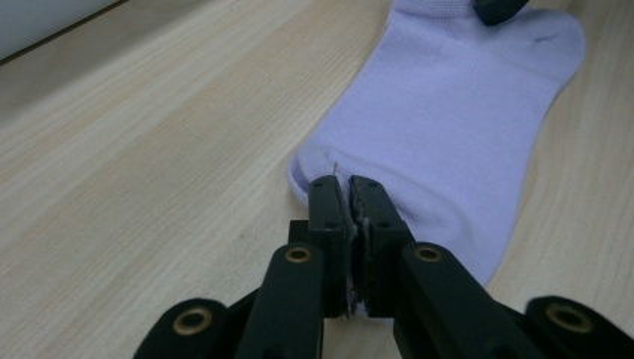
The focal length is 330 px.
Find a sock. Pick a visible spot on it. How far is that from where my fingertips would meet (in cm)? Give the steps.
Where the fingertips would meet: at (344, 201), depth ≈ 11.4 cm
Sock: at (428, 129), depth ≈ 13.6 cm
Ahead = object depth − fingertip depth = 13.6 − 11.4 = 2.2 cm
Right of the fingertips ≈ 3.7 cm
Down from the fingertips ≈ -2.9 cm
Distance = √(ahead² + right² + down²) = √(2.2² + 3.7² + (-2.9)²) = 5.2 cm
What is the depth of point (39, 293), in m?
0.104
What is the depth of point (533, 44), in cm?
17.2
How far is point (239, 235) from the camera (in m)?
0.118
